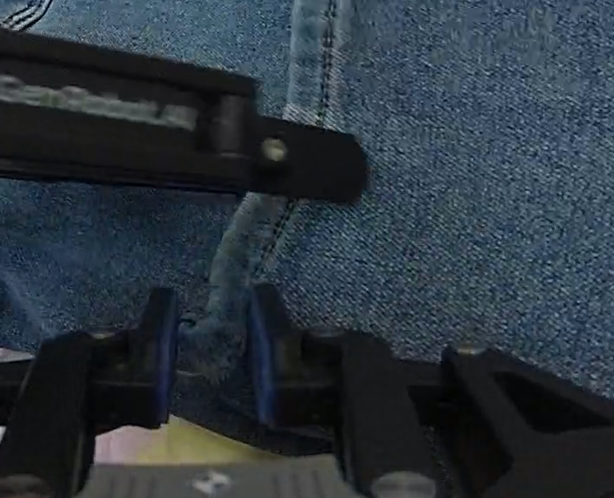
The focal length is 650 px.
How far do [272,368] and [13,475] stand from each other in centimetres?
4.5

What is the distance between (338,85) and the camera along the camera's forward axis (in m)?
0.151

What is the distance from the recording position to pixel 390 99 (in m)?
0.146

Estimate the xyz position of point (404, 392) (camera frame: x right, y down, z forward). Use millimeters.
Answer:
(13, 19, 83)

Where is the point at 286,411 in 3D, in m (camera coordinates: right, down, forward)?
(-0.003, 0.024, 0.093)

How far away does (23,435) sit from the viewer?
0.215 ft

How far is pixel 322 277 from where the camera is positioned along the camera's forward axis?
0.142m

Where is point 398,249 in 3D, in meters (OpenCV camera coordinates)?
(0.020, 0.000, 0.139)

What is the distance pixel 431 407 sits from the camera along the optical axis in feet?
0.299

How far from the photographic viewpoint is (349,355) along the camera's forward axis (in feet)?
0.308

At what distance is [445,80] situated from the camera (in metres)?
0.143

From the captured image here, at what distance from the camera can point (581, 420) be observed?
0.076m

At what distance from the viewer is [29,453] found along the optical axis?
0.206 feet

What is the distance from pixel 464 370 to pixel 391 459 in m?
0.027
